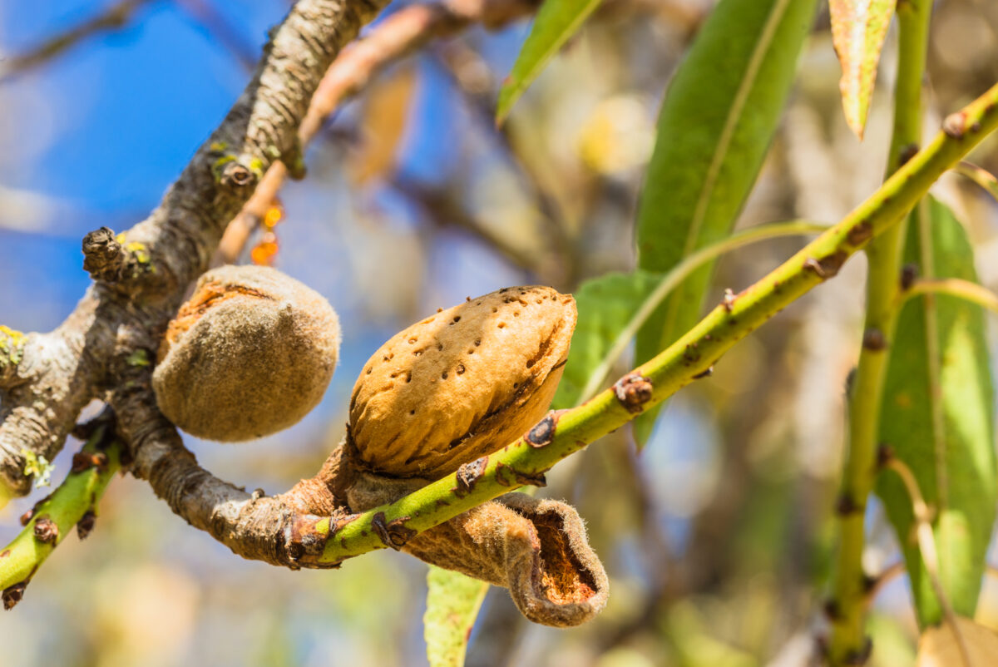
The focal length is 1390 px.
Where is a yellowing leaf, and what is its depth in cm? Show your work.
Position in the image: (382, 127)
Edges: (361, 184), (406, 67)
Size in the image = √((406 − 361)² + (184 − 67)²) = 125 px
Actual size ≈ 3.0 cm
Distance = focal length × actual size ÷ size in the image = 1390 × 3.0 ÷ 125 = 33.4 cm
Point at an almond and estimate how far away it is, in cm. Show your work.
Position in the image: (461, 382)
Edges: (358, 452), (573, 307)
Size in the image = √((573 − 358)² + (452 − 307)²) = 259 px
Actual size ≈ 2.9 cm
Distance = focal length × actual size ÷ size in the image = 1390 × 2.9 ÷ 259 = 15.6 cm
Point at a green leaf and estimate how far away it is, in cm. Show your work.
Position in the image: (600, 327)
Edges: (555, 407), (639, 270)
Size in the image = √((639 − 555)² + (407 − 270)²) = 161 px
Actual size ≈ 2.4 cm
Distance = focal length × actual size ÷ size in the image = 1390 × 2.4 ÷ 161 = 20.7 cm
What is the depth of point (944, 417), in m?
0.23
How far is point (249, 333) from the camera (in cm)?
16.3
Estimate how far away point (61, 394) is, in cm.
16.8
